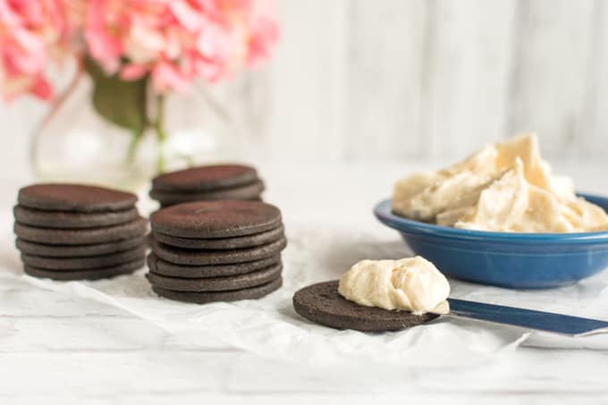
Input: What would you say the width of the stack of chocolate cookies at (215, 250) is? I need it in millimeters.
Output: 61
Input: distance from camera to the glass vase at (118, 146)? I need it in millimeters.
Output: 764
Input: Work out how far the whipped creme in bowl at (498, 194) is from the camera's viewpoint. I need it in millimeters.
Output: 567
